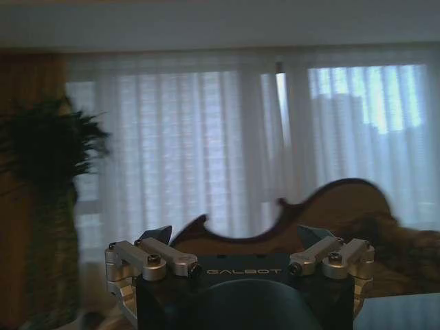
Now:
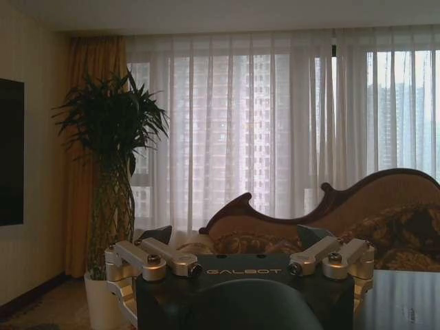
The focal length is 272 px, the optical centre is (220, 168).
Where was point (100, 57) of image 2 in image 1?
[34, 76]
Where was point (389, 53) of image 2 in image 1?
[329, 69]
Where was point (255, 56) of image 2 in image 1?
[204, 73]
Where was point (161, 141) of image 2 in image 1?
[109, 164]
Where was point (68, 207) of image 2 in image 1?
[0, 247]
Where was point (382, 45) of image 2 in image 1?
[322, 62]
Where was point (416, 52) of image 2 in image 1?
[351, 68]
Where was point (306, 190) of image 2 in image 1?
[262, 204]
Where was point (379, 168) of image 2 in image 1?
[329, 178]
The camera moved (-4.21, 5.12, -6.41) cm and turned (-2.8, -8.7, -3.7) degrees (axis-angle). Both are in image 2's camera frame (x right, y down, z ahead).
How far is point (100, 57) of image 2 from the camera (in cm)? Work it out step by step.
Match in image 1: (34, 76)
Lens distortion: small
With the camera's turn undone = (34, 76) rotated by (2.8, 8.7, 3.7) degrees = (93, 60)
Disparity in x = 93 − 100 = -7 px, too small to triangulate
Depth ≈ 248.5 cm
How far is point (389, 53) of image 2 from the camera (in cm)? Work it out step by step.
Match in image 1: (329, 69)
Lens distortion: small
With the camera's turn undone = (329, 69) rotated by (2.8, 8.7, 3.7) degrees = (391, 54)
Disparity in x = 391 − 389 = 2 px, too small to triangulate
Depth ≈ 246.5 cm
